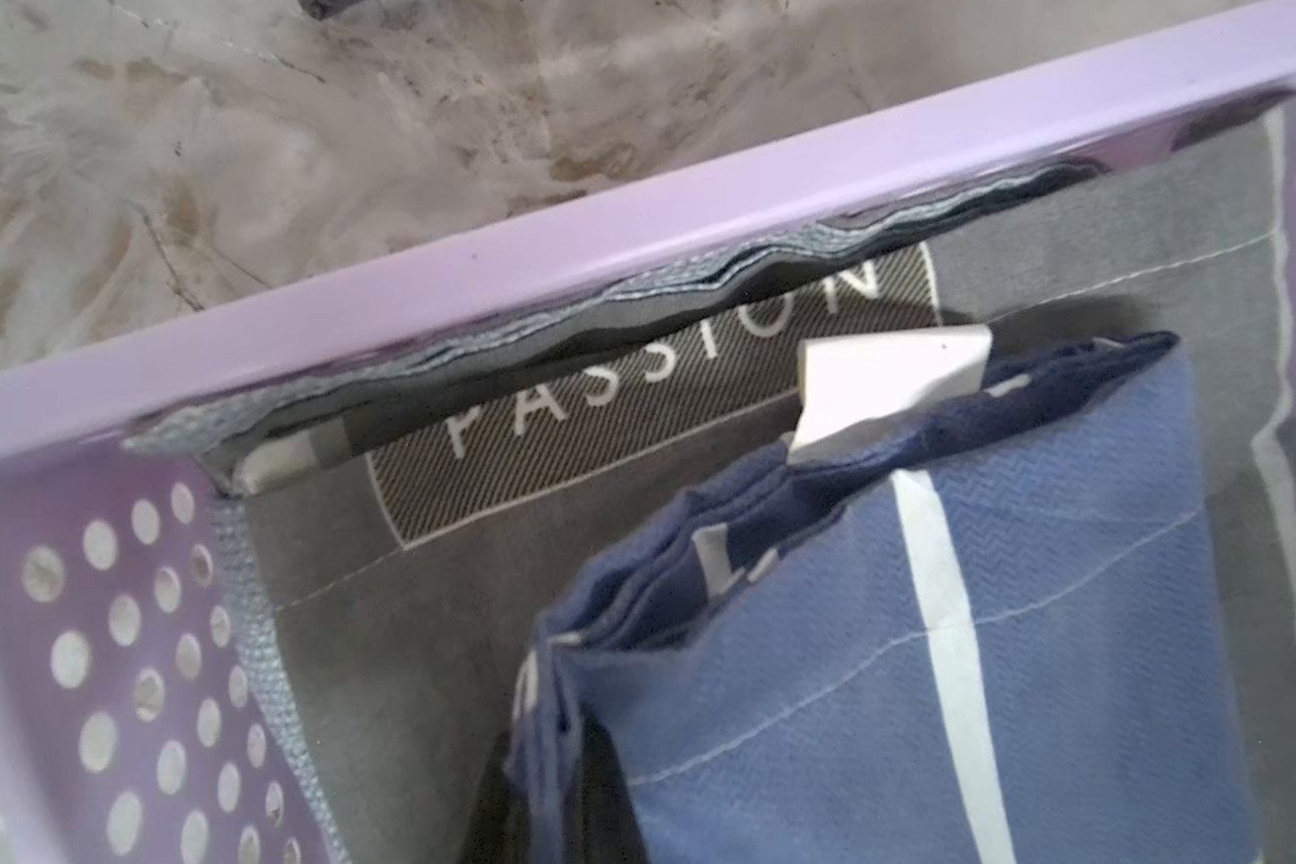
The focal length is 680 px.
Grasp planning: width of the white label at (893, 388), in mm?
14 millimeters
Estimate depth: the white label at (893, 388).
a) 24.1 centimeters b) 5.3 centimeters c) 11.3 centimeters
c
